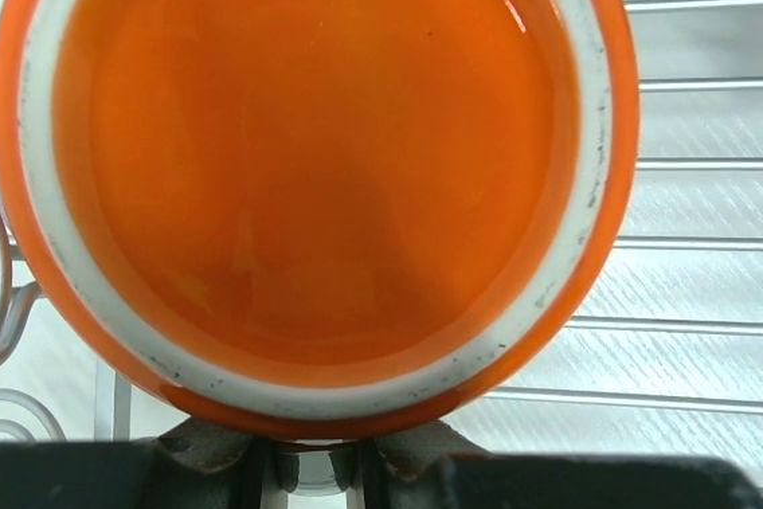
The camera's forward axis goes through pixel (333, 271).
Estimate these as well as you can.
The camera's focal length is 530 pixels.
Taking the camera as the origin, where is the mug? Express it as x, y, z in meters along x forward, y right, z up. Answer: (0.091, -0.003, 0.015)
